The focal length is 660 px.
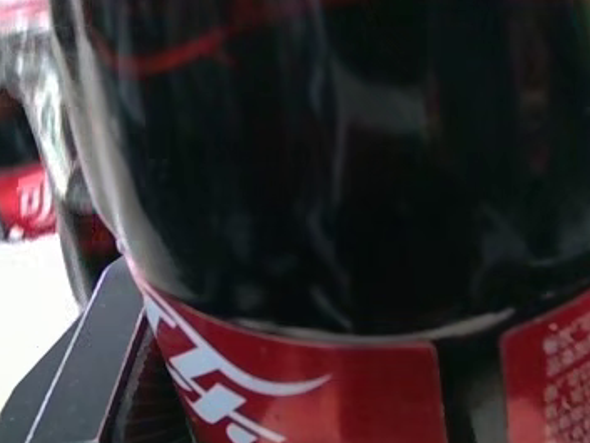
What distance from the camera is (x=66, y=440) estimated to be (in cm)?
5.8

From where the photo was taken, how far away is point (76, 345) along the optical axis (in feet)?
0.220

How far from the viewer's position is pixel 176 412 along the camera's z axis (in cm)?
6.9

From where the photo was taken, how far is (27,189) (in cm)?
21.6

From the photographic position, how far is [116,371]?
0.207 feet

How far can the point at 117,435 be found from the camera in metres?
0.060

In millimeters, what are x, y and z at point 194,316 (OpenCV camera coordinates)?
(-8, 8, 55)

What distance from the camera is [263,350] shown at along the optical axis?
0.177ft

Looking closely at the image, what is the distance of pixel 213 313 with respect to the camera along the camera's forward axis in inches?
2.14

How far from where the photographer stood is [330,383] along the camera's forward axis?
0.053 metres
